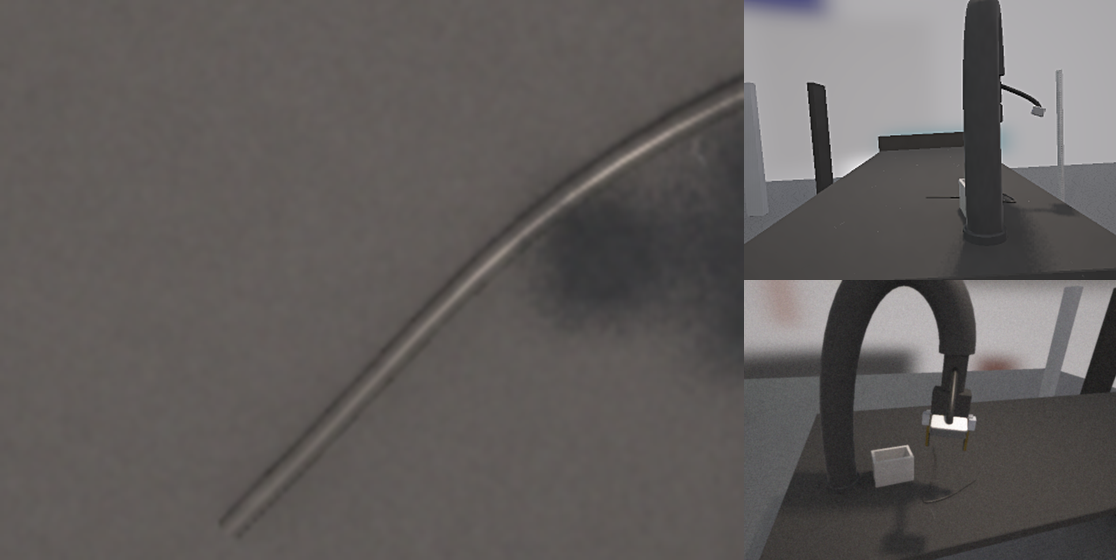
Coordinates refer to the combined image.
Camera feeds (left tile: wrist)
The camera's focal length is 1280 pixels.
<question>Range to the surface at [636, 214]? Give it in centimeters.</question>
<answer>25.0 cm.</answer>
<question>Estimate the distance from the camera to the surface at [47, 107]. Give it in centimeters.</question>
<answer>26.4 cm.</answer>
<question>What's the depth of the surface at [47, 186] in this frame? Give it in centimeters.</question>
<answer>27.1 cm.</answer>
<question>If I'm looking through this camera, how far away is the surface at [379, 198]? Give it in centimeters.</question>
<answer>25.9 cm.</answer>
